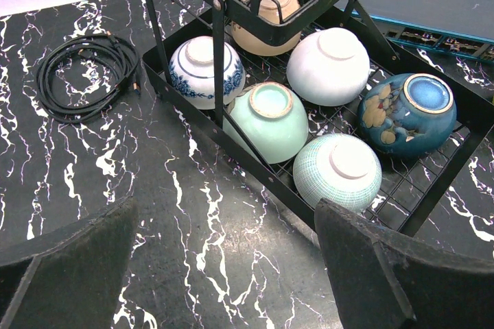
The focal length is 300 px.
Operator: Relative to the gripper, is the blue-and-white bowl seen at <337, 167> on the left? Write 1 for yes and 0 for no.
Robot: 0
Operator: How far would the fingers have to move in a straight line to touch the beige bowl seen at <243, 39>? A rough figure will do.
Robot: 38 centimeters.
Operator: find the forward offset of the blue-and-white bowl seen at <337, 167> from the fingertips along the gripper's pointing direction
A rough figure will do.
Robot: 13 centimeters.
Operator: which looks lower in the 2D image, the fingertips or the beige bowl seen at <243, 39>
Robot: The fingertips.
